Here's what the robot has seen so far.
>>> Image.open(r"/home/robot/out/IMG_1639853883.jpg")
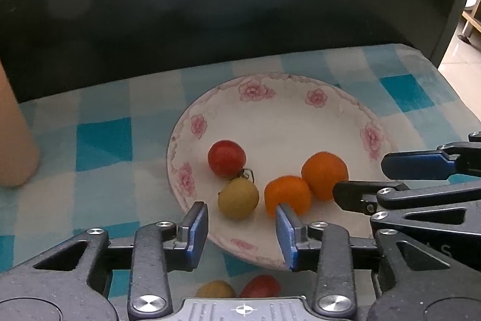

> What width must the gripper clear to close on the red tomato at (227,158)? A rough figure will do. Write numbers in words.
Three centimetres.
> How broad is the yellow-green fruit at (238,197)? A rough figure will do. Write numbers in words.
Three centimetres.
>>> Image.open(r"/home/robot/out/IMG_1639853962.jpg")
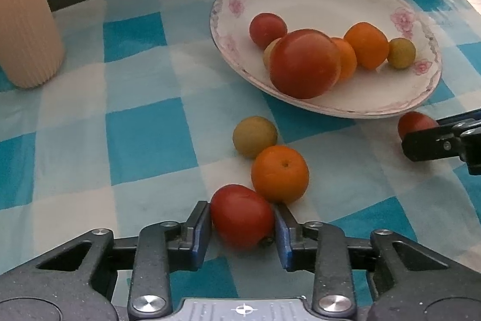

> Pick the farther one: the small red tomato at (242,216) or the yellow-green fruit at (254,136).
The yellow-green fruit.
